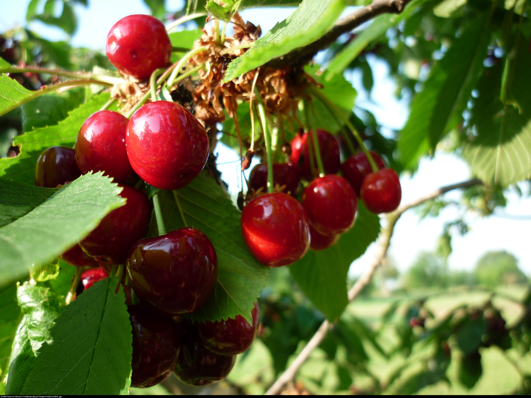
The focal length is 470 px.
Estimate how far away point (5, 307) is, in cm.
16.1
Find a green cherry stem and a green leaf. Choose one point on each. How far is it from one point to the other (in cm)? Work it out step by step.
Green cherry stem: pixel (266, 141), depth ~ 15.5 cm
Green leaf: pixel (445, 93), depth ~ 23.2 cm
Difference in the image plane ~ 9.4 cm
Depth difference = 23.2 - 15.5 = 7.7 cm
Straight-line distance = sqrt(difference in the image plane**2 + depth difference**2) = sqrt(9.4**2 + 7.7**2) = 12.2 cm
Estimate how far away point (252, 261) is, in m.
0.141
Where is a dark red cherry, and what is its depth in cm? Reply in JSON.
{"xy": [173, 271], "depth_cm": 12.0}
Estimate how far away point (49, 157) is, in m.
0.144
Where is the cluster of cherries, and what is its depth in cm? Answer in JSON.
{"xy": [125, 227], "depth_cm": 12.8}
